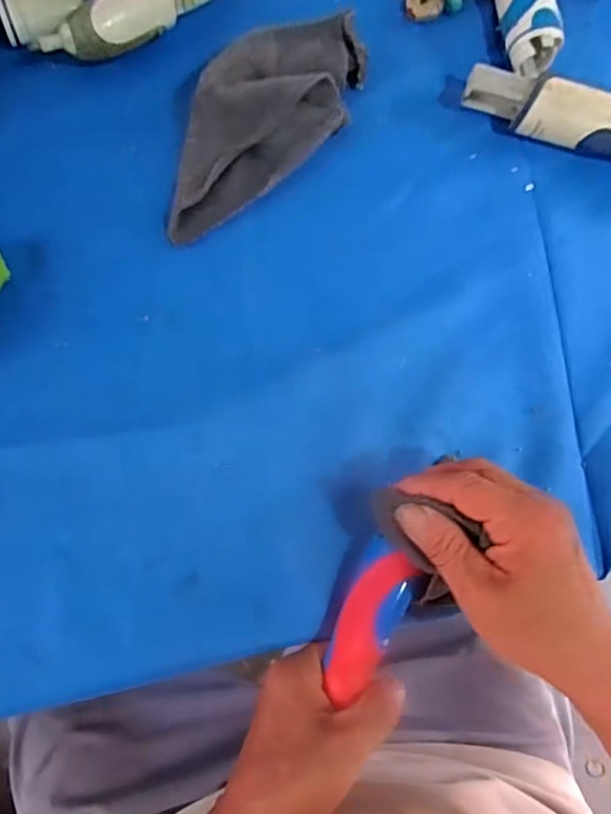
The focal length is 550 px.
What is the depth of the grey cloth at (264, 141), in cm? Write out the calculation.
Endpoints: (166, 222), (366, 56)
Real span ≈ 17.0 cm
Apparent span = √((366 - 166)² + (222 - 56)²) = 260 px
Depth = focal length × real span / apparent span = 550 × 17.0 / 260 = 36.0 cm
